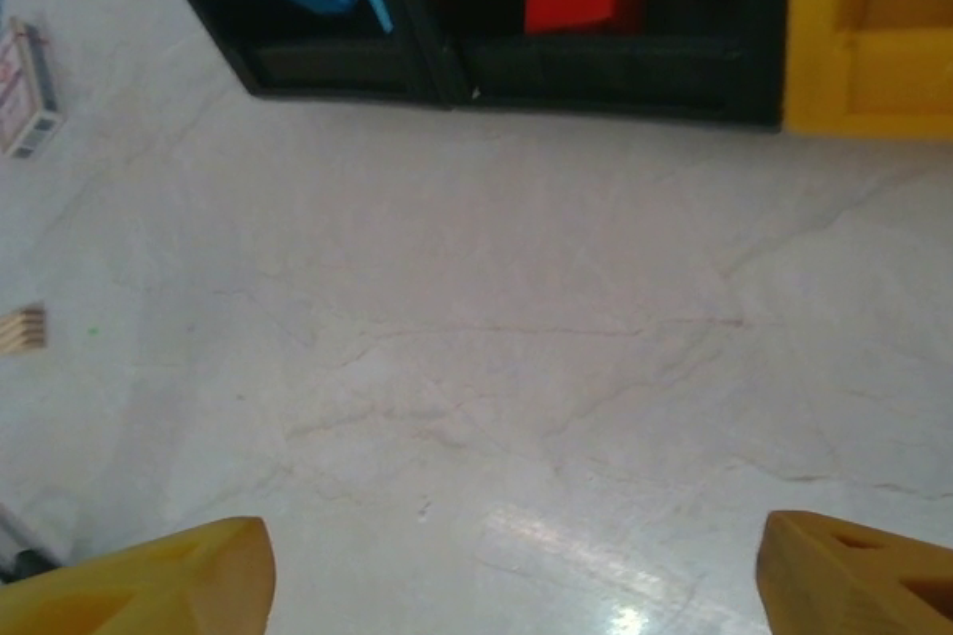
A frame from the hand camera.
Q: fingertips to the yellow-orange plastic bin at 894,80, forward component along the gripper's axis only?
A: Around 9.5 cm to go.
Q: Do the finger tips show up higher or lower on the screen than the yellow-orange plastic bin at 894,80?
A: In the photo, the finger tips appear lower than the yellow-orange plastic bin at 894,80.
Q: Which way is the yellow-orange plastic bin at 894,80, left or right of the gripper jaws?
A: I'd say right.
